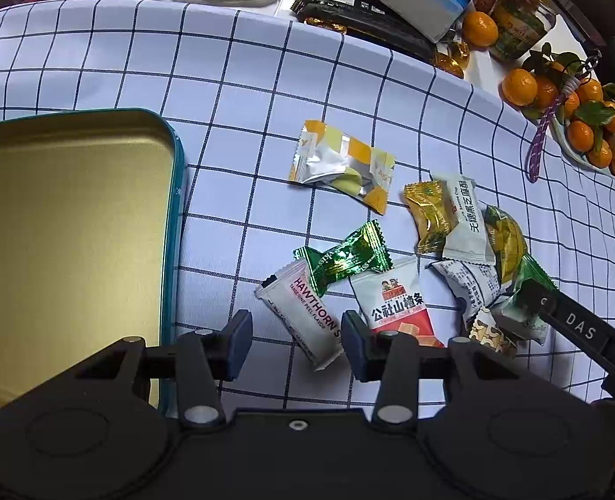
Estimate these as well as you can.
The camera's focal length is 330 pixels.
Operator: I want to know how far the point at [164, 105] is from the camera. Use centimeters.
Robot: 21.5 centimeters
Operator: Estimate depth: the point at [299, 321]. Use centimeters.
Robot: 19.1 centimeters
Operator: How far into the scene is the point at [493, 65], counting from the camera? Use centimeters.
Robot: 30.1 centimeters
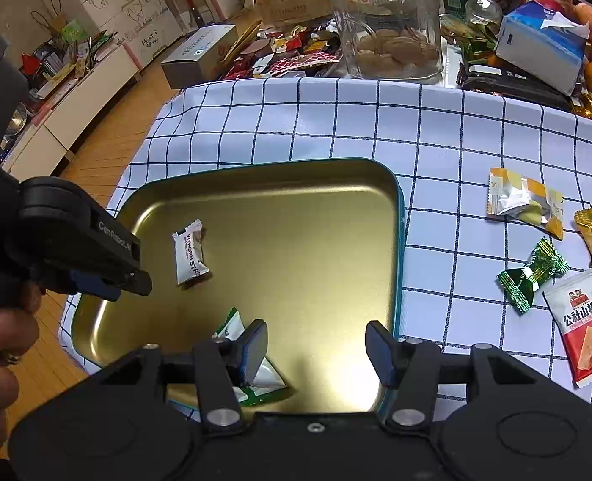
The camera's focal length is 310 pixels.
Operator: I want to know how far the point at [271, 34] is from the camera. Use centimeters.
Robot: 50.3 centimeters
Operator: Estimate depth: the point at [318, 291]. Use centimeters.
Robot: 23.5 centimeters
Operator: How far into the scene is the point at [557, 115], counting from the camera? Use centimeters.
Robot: 20.4 centimeters
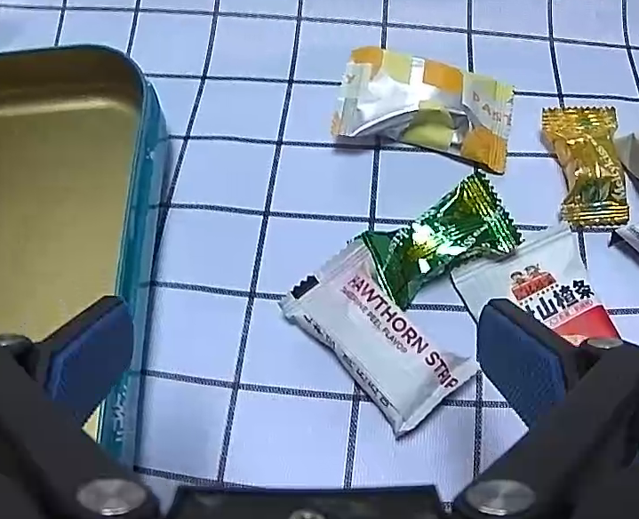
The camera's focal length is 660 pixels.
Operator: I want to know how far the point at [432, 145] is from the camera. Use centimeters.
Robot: 26.4 centimeters
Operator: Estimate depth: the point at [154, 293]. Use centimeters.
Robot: 24.4 centimeters
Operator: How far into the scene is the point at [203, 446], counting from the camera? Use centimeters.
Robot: 21.6 centimeters
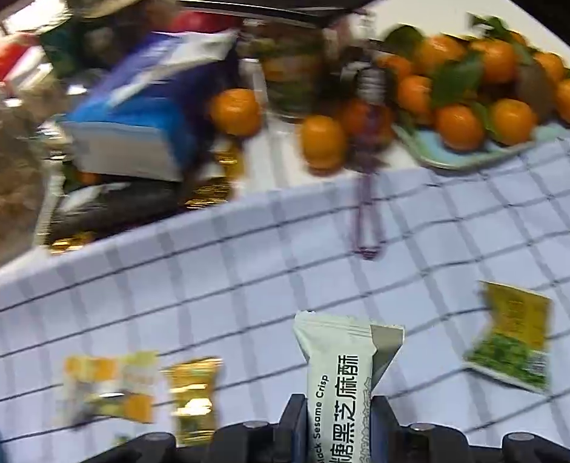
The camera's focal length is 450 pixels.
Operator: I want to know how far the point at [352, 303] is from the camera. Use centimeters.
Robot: 28.1 centimeters
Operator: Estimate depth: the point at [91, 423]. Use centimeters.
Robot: 26.5 centimeters
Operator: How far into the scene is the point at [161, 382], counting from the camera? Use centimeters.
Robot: 27.5 centimeters
